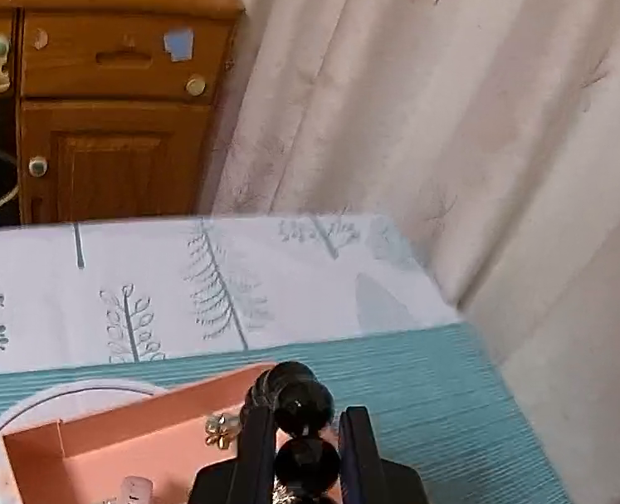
1. Judging from the image, how far is the point at (41, 449) from the point at (583, 278) in inches? Tell me briefly.
Just about 14.9 inches.
2. Looking at this photo, what's the depth of the point at (142, 64) in inches? Tell me briefly.
It's about 29.1 inches away.
3. Tell me the distance from the viewpoint to the point at (41, 449). Use inches. Tell me briefly.
9.3 inches or so.
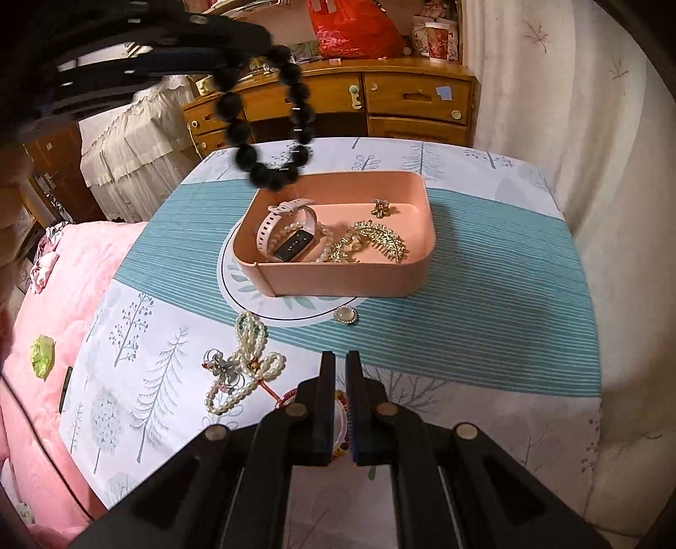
4. Judging from the image, how far is the point at (229, 483) from the point at (492, 307) in inches? Tell me briefly.
Just about 8.9 inches.
5. Looking at this photo, what's the depth of the point at (439, 243) in inches? Tell me briefly.
It's about 9.6 inches away.
6. Tell me the distance from the viewpoint to the point at (283, 296). Use inches. Tell me briefly.
9.4 inches or so.
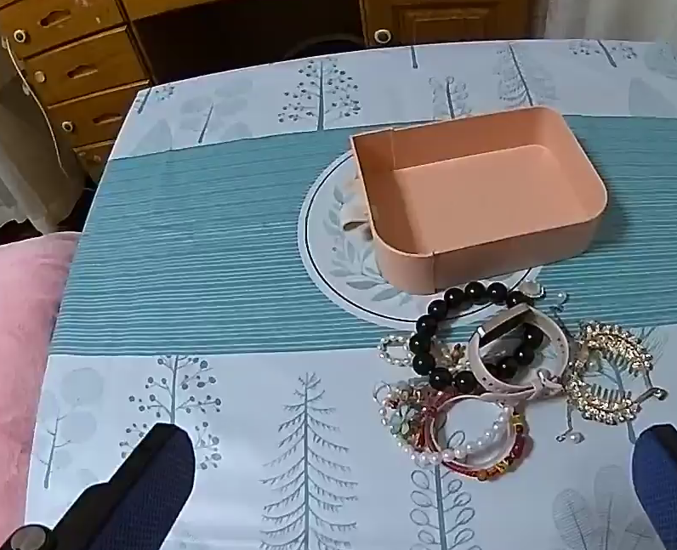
7. Judging from the image, how far is the point at (235, 222) from the point at (246, 74) in inches? Tell me briefly.
Just about 8.8 inches.
8. Looking at this photo, what's the depth of the point at (612, 206) in inches? Tell me briefly.
It's about 15.3 inches away.
9. Tell me the distance from the viewpoint to the point at (246, 74). Use inches. Tell me briefly.
22.5 inches or so.
